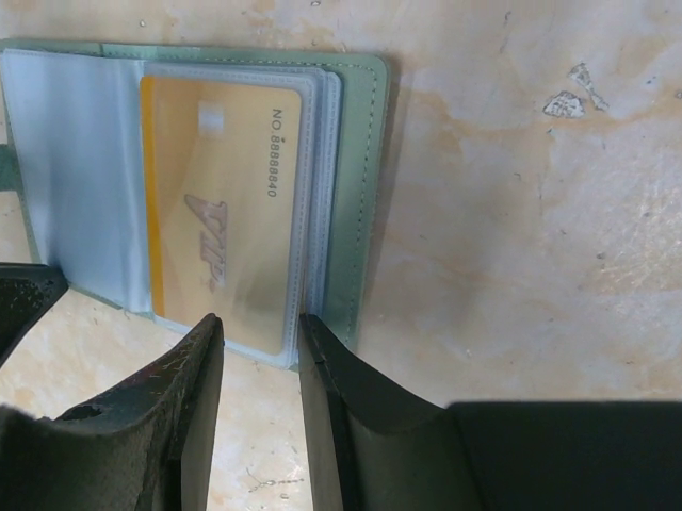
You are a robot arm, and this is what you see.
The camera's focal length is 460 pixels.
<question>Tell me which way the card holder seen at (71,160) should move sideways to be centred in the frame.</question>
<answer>right</answer>
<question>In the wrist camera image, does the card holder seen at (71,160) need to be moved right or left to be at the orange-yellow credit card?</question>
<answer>right</answer>
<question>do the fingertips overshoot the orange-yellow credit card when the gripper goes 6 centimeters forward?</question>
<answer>yep</answer>
